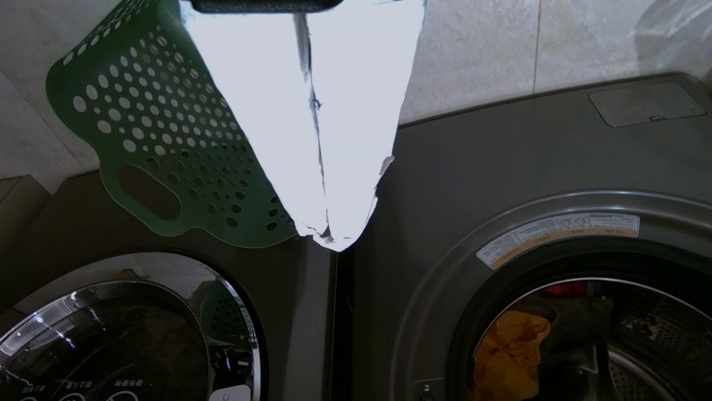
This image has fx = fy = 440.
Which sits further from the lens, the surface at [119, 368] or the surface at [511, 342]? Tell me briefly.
Probably the surface at [511, 342].
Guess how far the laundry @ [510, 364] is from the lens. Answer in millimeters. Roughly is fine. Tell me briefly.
760 mm from the camera.
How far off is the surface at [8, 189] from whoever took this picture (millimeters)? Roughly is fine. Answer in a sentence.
The camera is 976 mm from the surface at [8, 189].
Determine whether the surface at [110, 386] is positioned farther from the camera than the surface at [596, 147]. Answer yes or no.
No.
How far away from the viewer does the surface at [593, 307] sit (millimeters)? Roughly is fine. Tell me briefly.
About 791 mm.
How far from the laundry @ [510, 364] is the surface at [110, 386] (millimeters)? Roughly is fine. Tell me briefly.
About 621 mm apart.
